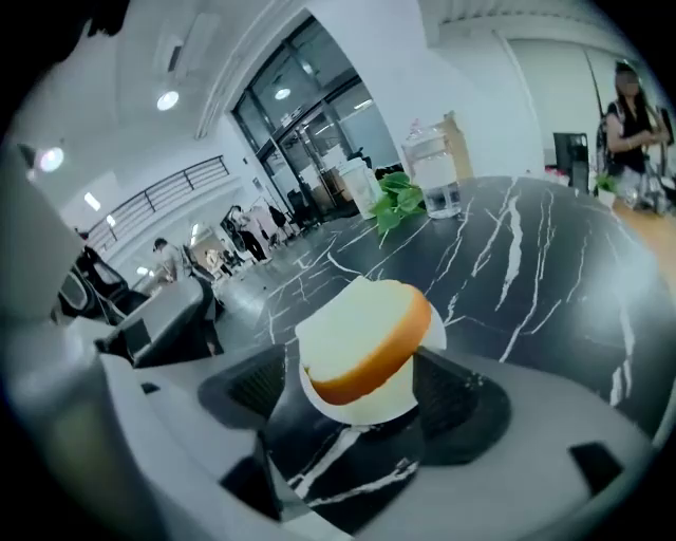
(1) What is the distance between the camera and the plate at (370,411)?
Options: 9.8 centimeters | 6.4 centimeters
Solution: 9.8 centimeters
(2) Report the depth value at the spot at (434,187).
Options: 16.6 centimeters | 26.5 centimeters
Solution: 26.5 centimeters
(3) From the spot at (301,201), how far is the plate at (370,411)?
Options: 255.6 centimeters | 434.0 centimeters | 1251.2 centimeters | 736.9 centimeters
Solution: 434.0 centimeters
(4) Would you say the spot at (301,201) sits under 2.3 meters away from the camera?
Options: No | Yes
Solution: No
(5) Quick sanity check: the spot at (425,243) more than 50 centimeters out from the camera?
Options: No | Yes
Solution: No
